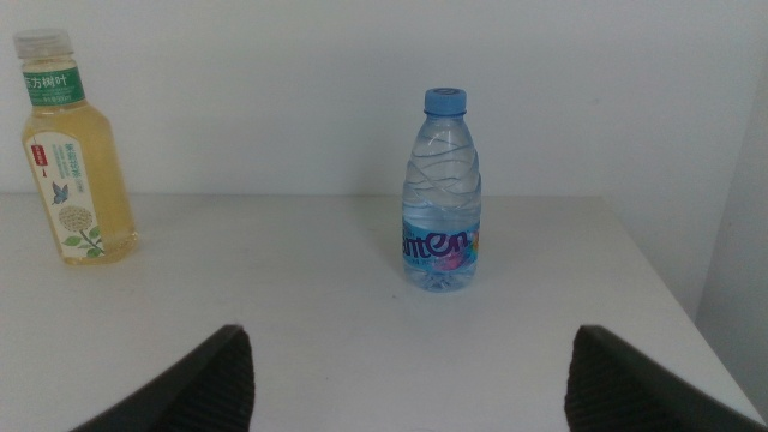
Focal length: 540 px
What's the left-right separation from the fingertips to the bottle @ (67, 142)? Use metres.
0.272 to the left
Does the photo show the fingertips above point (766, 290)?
no
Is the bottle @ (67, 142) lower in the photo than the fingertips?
no
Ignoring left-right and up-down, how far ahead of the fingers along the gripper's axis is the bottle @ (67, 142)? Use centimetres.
34.8
